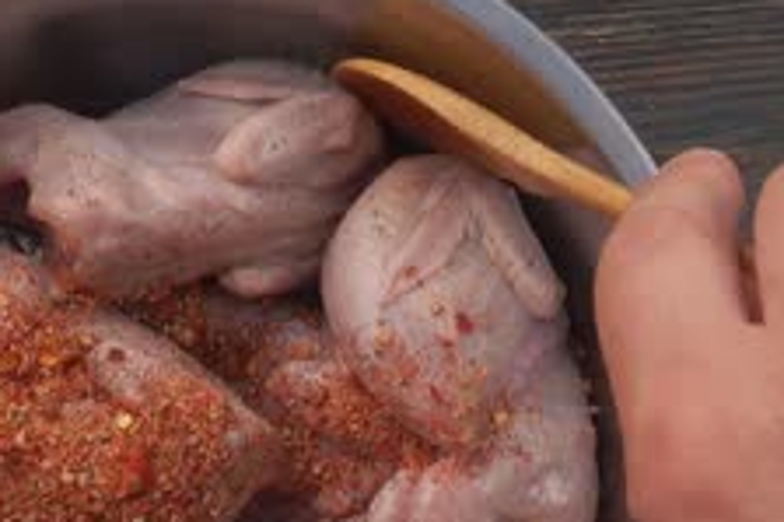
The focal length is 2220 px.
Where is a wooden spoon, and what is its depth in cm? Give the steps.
Location: (498, 145)
Edge pixels: (337, 64), (761, 299)
Apparent size = sqrt((761 - 337)^2 + (299 - 64)^2) = 485 px
Real size: about 10.7 cm
Distance = focal length * real size / apparent size = 2220 * 10.7 / 485 = 49.0 cm
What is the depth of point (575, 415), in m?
0.513
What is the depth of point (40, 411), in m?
0.500
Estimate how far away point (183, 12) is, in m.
0.517
